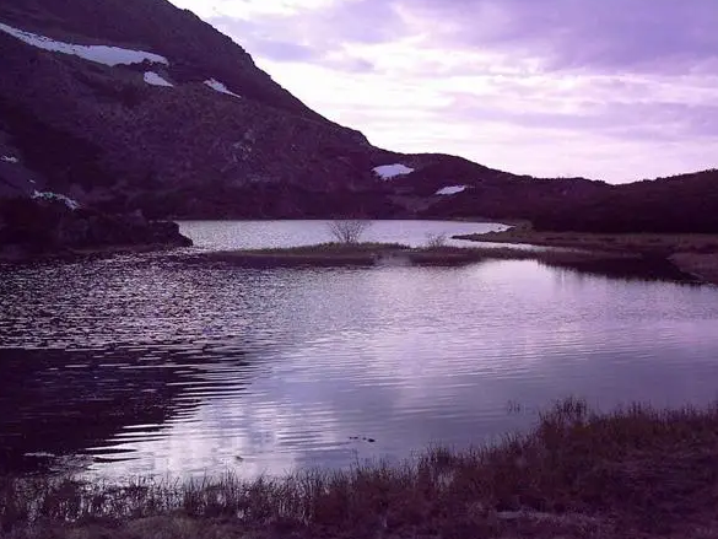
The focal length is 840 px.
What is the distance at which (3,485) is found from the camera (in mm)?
10789

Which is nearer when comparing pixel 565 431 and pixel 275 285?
pixel 565 431

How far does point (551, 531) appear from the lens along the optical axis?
8.38 m

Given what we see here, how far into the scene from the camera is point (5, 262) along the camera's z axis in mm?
56700

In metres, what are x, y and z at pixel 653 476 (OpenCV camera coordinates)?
(3.59, 2.53, 10.24)

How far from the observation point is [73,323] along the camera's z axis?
1114 inches

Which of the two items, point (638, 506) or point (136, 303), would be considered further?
point (136, 303)

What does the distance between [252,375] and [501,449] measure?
9324 millimetres

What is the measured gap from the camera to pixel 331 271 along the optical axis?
53.1 metres

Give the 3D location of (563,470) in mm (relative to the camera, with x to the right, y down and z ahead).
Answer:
(2535, 2490, 10372)

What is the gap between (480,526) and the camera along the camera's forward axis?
848 centimetres

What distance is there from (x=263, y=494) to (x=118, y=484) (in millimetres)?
2485

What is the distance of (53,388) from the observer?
18094 millimetres

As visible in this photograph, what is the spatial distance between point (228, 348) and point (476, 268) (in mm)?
35914

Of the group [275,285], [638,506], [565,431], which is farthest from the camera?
[275,285]

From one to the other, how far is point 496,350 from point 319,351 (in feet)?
16.5

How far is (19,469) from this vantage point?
12.1m

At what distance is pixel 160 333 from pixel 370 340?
22.0 feet

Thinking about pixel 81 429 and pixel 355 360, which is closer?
pixel 81 429

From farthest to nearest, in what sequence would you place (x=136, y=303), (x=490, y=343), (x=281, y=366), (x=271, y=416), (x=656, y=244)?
(x=656, y=244), (x=136, y=303), (x=490, y=343), (x=281, y=366), (x=271, y=416)

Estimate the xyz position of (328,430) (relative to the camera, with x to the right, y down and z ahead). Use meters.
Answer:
(-0.54, 2.83, 14.74)

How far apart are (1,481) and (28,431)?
368 centimetres

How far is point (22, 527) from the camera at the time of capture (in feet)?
28.9
